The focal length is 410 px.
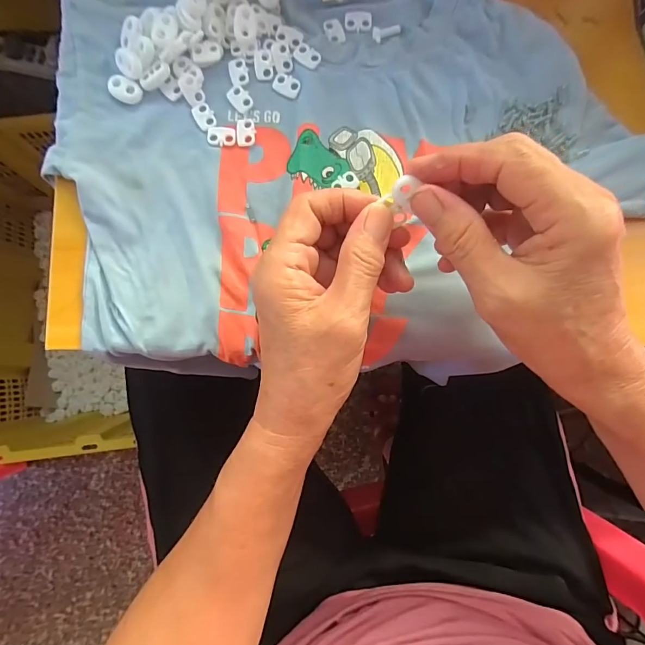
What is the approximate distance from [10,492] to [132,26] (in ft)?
2.754

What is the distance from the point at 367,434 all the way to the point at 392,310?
0.560 m

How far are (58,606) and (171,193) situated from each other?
853 millimetres

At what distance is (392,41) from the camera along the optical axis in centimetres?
28.0

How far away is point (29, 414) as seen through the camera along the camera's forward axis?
71.9 cm

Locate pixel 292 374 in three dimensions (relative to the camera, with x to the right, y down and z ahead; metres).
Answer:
(-0.015, 0.026, 0.202)

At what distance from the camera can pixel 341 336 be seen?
0.193 metres

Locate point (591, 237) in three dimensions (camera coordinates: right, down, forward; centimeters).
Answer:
(10.8, -3.4, 16.3)

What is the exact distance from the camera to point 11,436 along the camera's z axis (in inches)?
26.56

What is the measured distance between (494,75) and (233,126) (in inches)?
7.16

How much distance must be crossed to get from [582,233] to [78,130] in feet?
0.975

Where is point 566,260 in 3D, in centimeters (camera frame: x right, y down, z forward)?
(10.1, -2.6, 16.8)

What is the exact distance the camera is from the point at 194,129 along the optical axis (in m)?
0.274

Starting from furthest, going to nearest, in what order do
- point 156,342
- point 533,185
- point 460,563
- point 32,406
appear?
point 32,406, point 460,563, point 156,342, point 533,185

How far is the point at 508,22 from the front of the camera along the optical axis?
0.277 meters

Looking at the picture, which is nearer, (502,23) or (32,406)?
(502,23)

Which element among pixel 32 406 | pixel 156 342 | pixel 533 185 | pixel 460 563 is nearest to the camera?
pixel 533 185

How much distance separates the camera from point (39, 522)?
0.755 m

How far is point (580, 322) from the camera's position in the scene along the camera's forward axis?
0.572ft

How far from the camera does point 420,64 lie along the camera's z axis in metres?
0.279

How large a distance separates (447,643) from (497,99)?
38.2cm

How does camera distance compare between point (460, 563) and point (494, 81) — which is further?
point (460, 563)

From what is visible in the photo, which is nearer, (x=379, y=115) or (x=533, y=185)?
(x=533, y=185)
